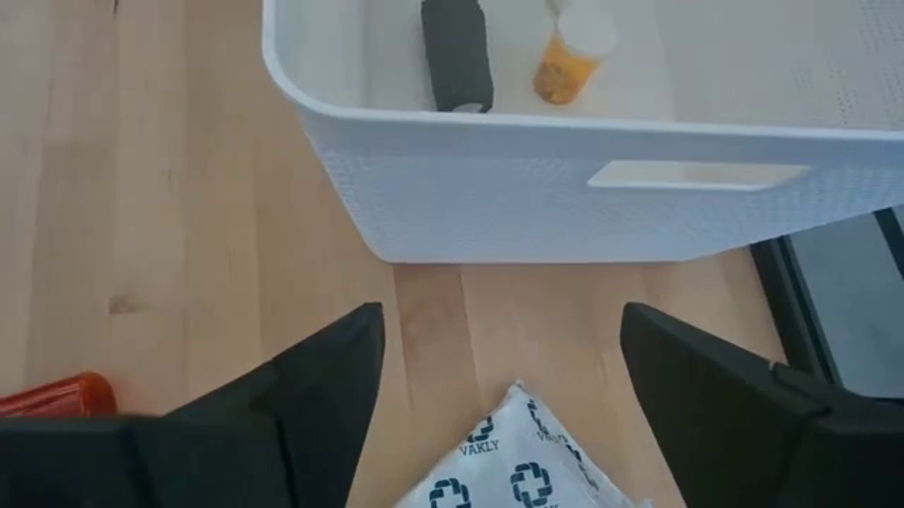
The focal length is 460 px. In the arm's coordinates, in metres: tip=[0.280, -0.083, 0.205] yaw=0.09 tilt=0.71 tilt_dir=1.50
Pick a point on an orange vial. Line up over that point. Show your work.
Orange vial: pixel (585, 35)
Going straight down, the gripper lands at: (424, 385)
Error right in the picture ≈ 0.108 m
Error up in the picture ≈ 0.243 m
Picture right, in the arm's axes = (cos(yaw), sin(yaw)) = (cos(0.09), sin(0.09)) = (0.996, 0.090)
Picture up, in the arm's axes = (-sin(yaw), cos(yaw)) = (-0.090, 0.996)
Move = error right × picture right + error up × picture up = 0.108 × (0.996, 0.090) + 0.243 × (-0.090, 0.996) = (0.086, 0.252) m
New position = tip + move = (0.280, -0.083) + (0.086, 0.252) = (0.366, 0.169) m
Distance to move = √(0.086² + 0.252²) = 0.266 m
Lined up before the move (within 0.02 m)? 0.266 ≥ 0.02, so no
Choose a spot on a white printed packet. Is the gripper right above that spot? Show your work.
White printed packet: pixel (519, 464)
Going straight down, the gripper lands at: (424, 385)
Error right in the picture ≈ 0.056 m
Error up in the picture ≈ -0.047 m
Picture right, in the arm's axes = (cos(yaw), sin(yaw)) = (cos(0.09), sin(0.09)) = (0.996, 0.090)
Picture up, in the arm's axes = (-sin(yaw), cos(yaw)) = (-0.090, 0.996)
Move = error right × picture right + error up × picture up = 0.056 × (0.996, 0.090) + (-0.047) × (-0.090, 0.996) = (0.060, -0.042) m
New position = tip + move = (0.280, -0.083) + (0.060, -0.042) = (0.340, -0.125) m
Distance to move = √(0.060² + (-0.042)²) = 0.073 m
Lined up (within 0.02 m)? 0.073 ≥ 0.02, so no
